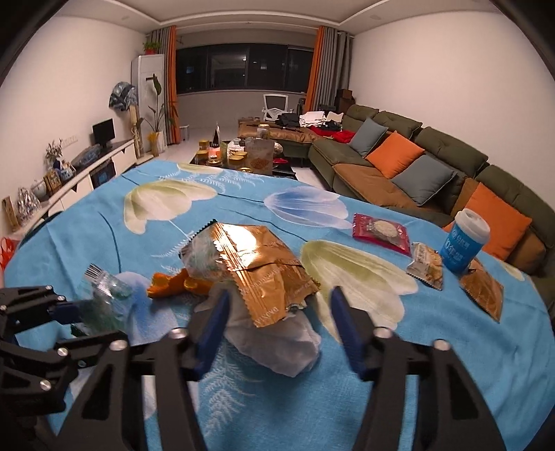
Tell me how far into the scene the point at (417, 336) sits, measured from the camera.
5.7 inches
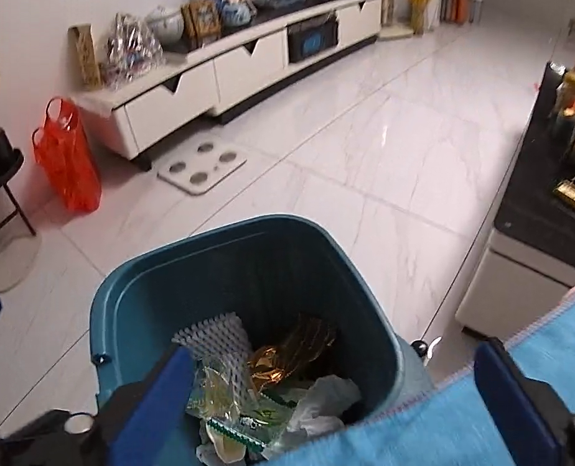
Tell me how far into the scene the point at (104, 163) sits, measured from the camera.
61.3 inches
